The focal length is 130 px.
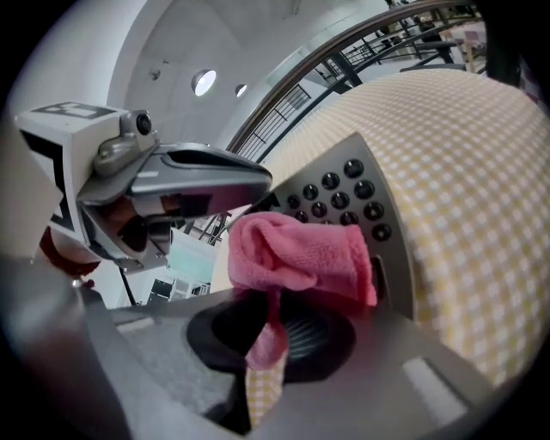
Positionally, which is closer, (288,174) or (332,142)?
(332,142)

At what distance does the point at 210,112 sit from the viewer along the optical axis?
4.366 m

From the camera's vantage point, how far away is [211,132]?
17.760ft

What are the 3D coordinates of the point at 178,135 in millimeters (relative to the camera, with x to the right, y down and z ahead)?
(-4051, -3459, 4003)

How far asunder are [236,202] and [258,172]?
3.2cm

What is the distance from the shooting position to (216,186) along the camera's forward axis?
0.083 m

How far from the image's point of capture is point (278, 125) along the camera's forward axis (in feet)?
19.777

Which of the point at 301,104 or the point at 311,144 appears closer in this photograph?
the point at 311,144

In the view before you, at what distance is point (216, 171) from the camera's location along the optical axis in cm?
8.7

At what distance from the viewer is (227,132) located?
230.51 inches

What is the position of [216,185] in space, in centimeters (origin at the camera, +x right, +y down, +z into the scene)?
(-4.2, -2.3, 8.3)

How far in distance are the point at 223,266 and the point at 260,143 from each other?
7.594 meters

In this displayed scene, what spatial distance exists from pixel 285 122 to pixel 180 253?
24.207 ft

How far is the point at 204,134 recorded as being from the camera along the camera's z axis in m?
5.158

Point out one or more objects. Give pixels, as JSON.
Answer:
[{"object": "pink cloth", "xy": [296, 252]}]

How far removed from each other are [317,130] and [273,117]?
7.396 m

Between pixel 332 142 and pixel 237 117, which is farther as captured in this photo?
pixel 237 117

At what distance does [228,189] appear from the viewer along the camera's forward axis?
0.090 m
